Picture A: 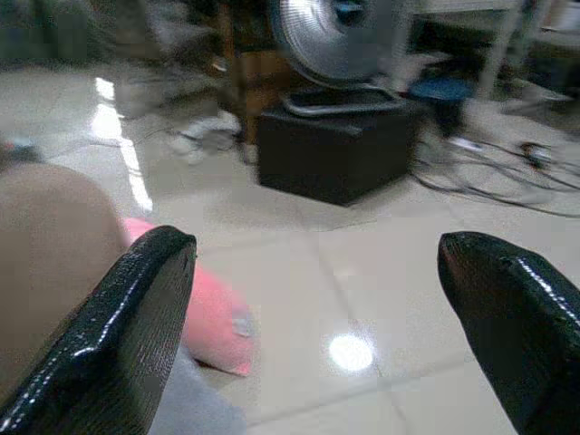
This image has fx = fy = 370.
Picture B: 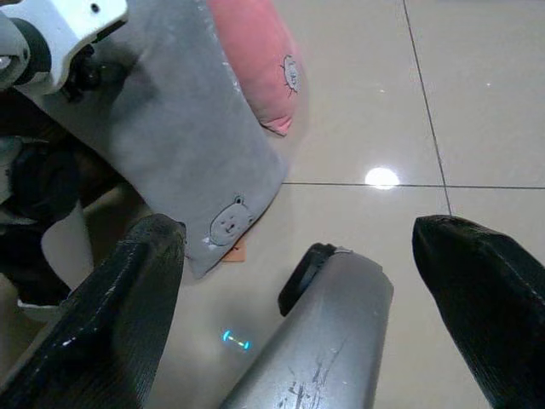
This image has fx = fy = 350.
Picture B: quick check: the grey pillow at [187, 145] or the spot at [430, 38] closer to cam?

the grey pillow at [187, 145]

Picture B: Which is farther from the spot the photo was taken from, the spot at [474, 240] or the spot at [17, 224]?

Probably the spot at [17, 224].

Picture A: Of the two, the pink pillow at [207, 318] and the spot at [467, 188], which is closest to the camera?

Closer: the pink pillow at [207, 318]

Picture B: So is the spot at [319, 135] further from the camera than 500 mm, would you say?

Yes.

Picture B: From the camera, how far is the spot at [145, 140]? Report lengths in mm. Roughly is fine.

398 mm, roughly.

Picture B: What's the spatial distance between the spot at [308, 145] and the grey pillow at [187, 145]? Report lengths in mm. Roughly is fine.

Looks like 317 mm.

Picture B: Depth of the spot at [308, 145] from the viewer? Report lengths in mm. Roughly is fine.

I'd estimate 690 mm.

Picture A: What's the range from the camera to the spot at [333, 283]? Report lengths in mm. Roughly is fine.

1033 mm, roughly.

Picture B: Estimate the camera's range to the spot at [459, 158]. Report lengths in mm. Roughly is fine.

About 682 mm.

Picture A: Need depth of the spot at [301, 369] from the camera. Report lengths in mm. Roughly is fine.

Maybe 853 mm.

